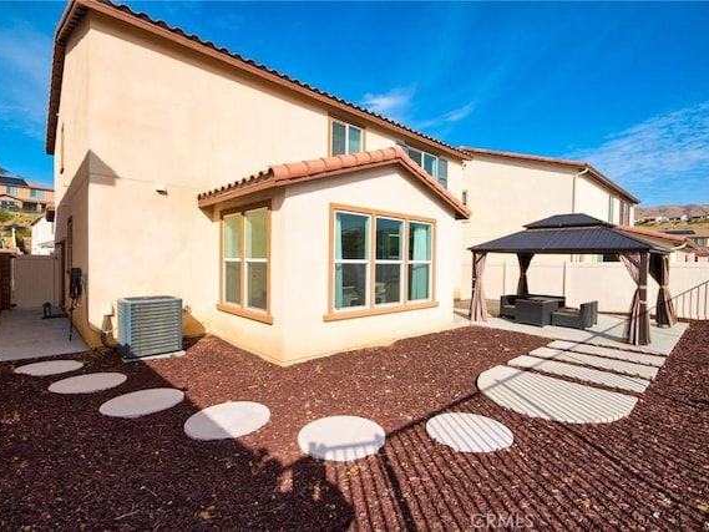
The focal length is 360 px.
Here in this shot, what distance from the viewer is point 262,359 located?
6501 millimetres

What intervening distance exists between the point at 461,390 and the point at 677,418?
8.16ft

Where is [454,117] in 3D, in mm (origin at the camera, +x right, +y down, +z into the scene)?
(5635, -8330, 20014)

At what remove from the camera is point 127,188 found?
7.24 m

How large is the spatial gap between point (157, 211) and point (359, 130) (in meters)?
6.42

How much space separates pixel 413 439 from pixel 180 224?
6.57 metres

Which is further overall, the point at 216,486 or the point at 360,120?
the point at 360,120

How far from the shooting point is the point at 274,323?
20.6 ft

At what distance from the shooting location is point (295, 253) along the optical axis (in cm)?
613

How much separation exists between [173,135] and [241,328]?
4295mm

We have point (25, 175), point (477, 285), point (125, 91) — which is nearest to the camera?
point (125, 91)

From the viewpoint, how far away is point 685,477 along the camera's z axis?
2.90m

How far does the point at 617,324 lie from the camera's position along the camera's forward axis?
10.3 meters

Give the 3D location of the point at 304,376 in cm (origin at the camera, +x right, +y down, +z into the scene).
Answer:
(-75, 169, 554)

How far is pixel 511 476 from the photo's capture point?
297cm

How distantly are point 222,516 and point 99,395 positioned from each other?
334cm

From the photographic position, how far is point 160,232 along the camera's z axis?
25.0 ft

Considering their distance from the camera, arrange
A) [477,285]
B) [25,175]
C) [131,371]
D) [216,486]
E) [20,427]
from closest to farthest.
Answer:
[216,486] → [20,427] → [131,371] → [477,285] → [25,175]

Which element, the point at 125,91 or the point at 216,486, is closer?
the point at 216,486

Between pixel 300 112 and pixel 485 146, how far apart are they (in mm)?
11942

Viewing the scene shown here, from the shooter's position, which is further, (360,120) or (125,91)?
(360,120)

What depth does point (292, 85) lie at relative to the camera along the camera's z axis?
30.2 feet

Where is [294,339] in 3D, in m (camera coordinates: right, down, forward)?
(-1.00, 1.25, 6.19)
